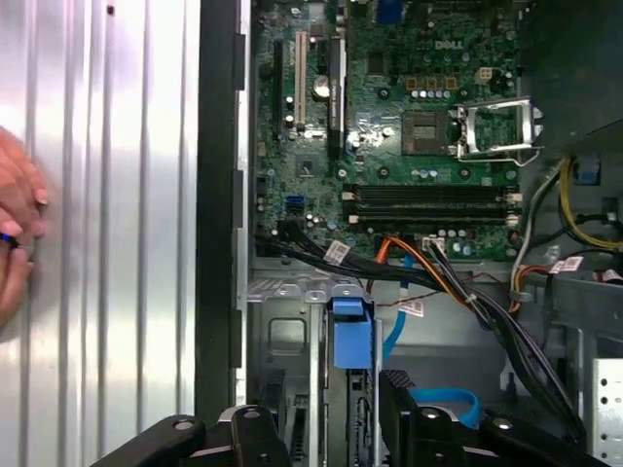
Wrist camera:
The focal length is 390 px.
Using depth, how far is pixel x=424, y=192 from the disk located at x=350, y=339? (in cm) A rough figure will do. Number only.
19
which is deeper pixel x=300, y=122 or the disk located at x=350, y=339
pixel x=300, y=122
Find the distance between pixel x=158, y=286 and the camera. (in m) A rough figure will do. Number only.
0.39
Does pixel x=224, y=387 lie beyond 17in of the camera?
No.
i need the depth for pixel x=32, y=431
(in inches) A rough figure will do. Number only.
15
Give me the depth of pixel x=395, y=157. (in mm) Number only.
365
